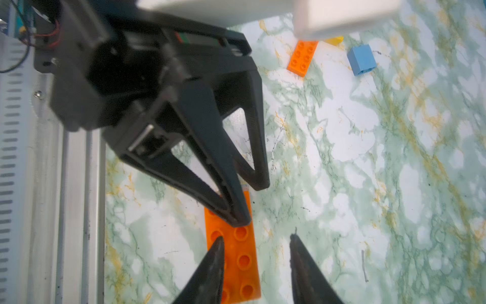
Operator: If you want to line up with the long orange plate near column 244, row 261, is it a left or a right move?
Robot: Left
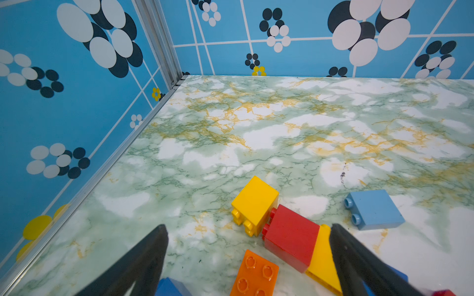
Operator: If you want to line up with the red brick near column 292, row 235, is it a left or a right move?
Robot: Right
